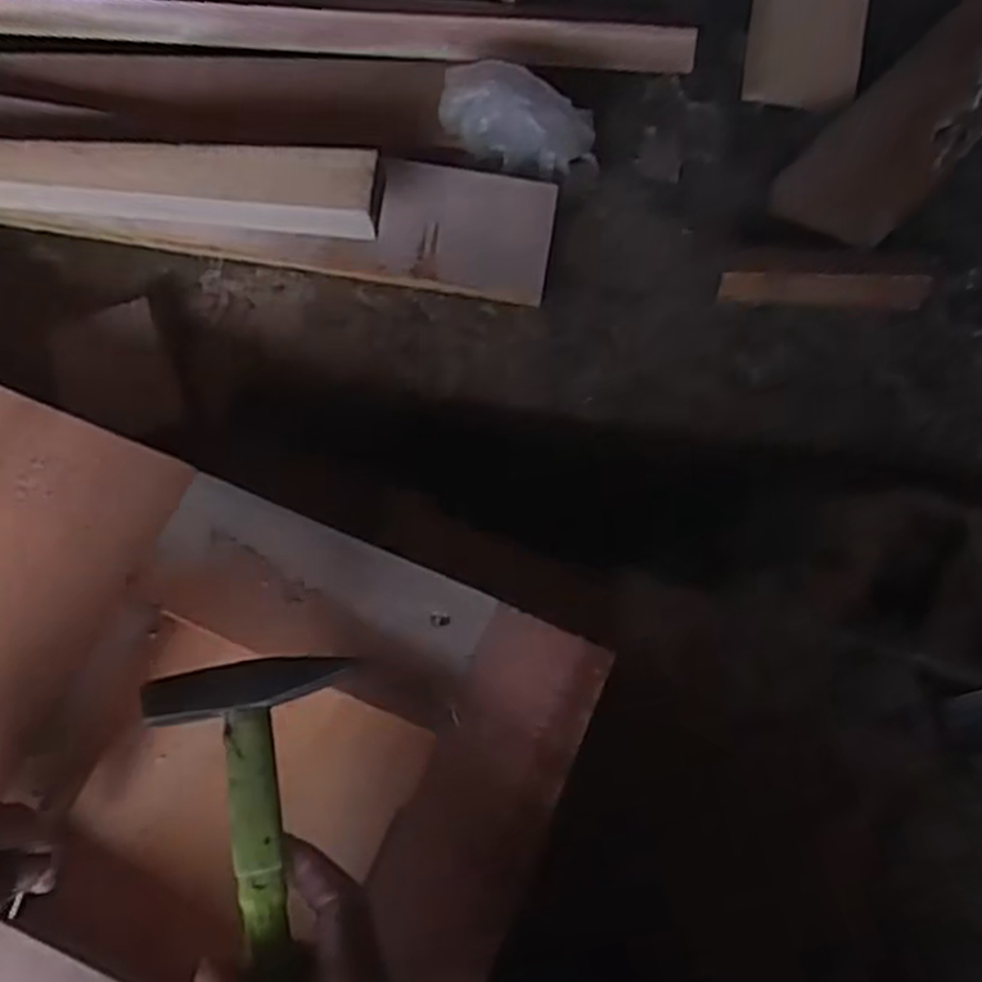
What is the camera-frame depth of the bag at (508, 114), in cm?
60.5
